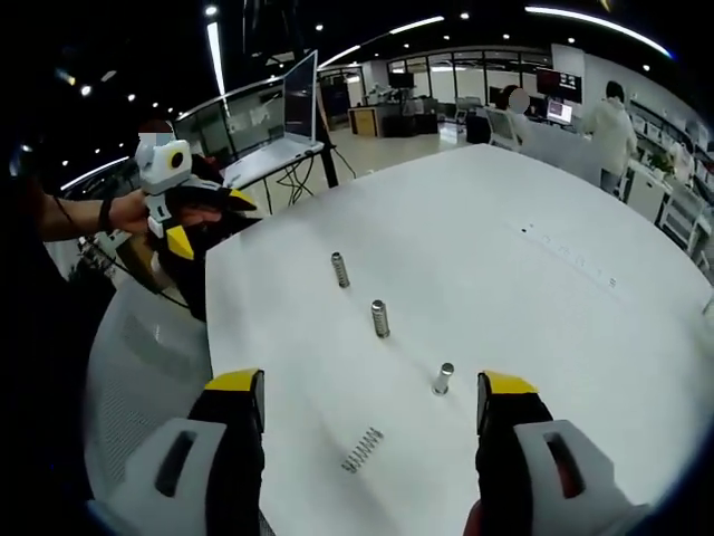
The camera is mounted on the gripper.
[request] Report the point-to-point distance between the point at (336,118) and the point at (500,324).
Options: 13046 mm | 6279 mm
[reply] 6279 mm
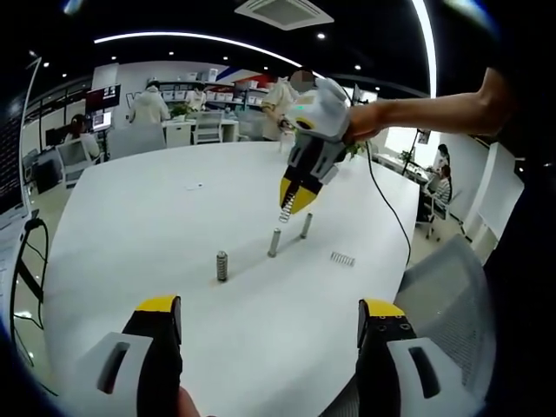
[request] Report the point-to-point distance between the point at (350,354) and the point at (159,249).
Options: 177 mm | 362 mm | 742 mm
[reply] 362 mm
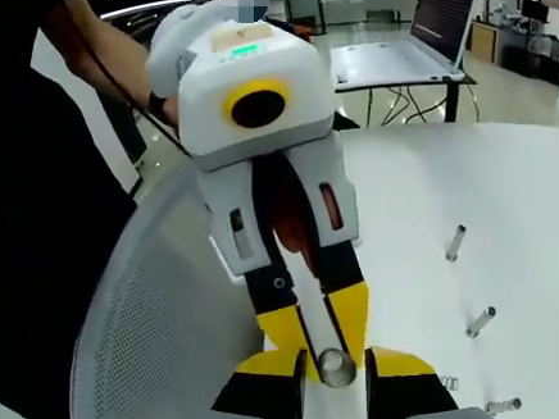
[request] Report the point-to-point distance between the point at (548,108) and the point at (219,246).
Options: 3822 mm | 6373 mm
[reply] 3822 mm
